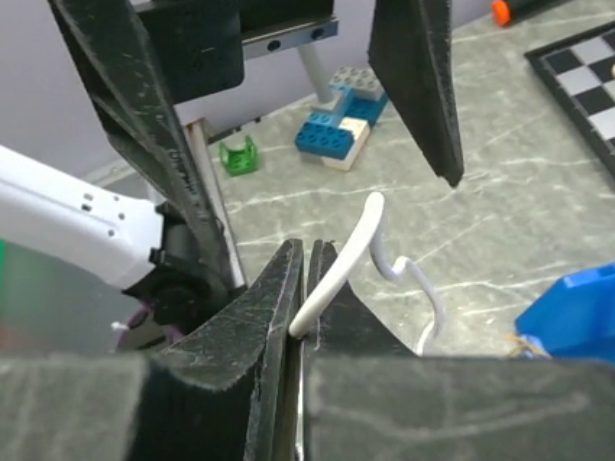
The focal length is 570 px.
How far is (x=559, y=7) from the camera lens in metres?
0.710

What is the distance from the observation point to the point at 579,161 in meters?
0.582

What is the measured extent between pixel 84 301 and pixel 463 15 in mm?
627

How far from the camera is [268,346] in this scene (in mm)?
82

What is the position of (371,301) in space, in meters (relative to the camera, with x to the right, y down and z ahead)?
(0.063, 0.069, 0.570)

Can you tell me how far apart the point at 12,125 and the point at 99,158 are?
11.7cm

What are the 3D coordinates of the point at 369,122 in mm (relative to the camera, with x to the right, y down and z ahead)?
(76, -133, 685)

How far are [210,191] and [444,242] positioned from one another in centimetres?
30.1

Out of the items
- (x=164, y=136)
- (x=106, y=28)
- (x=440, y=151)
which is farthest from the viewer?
(x=440, y=151)

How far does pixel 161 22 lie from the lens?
0.627 ft

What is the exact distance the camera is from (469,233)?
22.67 inches

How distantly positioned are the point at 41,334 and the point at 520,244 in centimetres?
53.5

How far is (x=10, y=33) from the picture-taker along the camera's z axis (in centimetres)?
62.7

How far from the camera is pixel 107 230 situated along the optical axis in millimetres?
449

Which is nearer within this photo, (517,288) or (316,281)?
(316,281)

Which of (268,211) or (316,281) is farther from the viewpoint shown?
(268,211)

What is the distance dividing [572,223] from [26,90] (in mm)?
635

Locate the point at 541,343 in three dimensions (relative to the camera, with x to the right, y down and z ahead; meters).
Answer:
(0.194, 0.093, 0.469)

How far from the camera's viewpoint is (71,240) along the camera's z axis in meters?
0.441

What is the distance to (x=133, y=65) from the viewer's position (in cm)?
15.3

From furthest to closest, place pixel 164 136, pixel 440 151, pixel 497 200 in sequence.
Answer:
pixel 497 200
pixel 440 151
pixel 164 136

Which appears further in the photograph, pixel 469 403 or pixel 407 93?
pixel 407 93

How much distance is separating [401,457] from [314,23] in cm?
22.7
